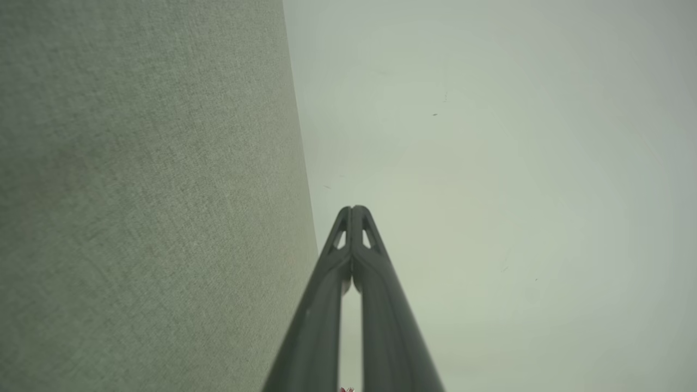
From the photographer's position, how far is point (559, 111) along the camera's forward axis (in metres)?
0.391

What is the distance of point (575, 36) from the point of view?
14.08 inches

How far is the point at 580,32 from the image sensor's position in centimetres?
35.5
